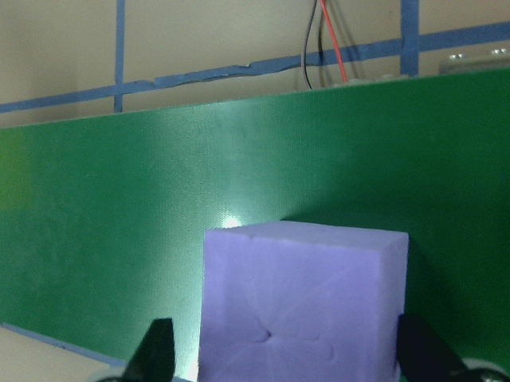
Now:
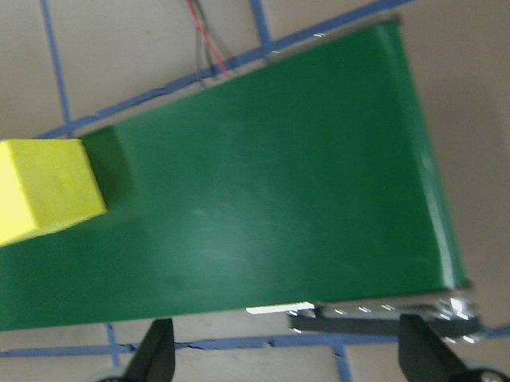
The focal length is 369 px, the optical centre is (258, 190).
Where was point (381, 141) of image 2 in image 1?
out of view
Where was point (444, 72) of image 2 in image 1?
out of view
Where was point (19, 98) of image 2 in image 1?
[70, 41]
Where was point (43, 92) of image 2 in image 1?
[98, 40]
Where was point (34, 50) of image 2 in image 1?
out of view
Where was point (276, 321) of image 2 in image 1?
out of view
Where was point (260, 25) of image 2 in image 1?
[408, 9]
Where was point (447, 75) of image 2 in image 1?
out of view
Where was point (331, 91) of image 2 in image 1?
out of view
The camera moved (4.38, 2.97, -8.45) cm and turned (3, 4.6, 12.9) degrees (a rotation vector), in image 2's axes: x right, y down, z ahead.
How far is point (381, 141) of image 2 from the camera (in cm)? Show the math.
Same point in image 1: out of view, so can't triangulate
Estimated depth ≈ 21.6 cm
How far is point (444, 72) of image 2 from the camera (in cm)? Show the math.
Same point in image 1: out of view, so can't triangulate
Estimated depth ≈ 26.3 cm
